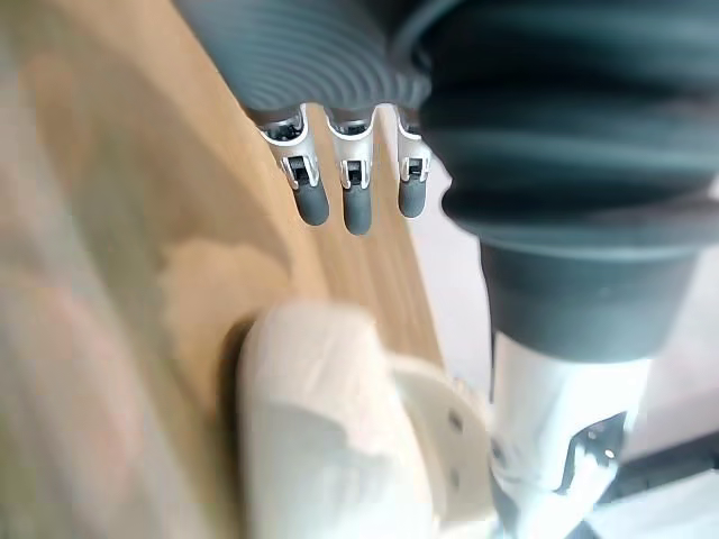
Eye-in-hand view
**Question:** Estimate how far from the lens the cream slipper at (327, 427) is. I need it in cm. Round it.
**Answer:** ~10 cm

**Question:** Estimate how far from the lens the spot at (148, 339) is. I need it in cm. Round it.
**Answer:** ~9 cm

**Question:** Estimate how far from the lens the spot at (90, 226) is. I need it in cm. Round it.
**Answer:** ~8 cm

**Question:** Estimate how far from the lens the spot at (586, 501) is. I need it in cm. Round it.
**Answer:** ~7 cm

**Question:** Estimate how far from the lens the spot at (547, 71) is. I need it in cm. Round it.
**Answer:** ~4 cm

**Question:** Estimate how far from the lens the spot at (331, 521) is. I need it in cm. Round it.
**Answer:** ~10 cm

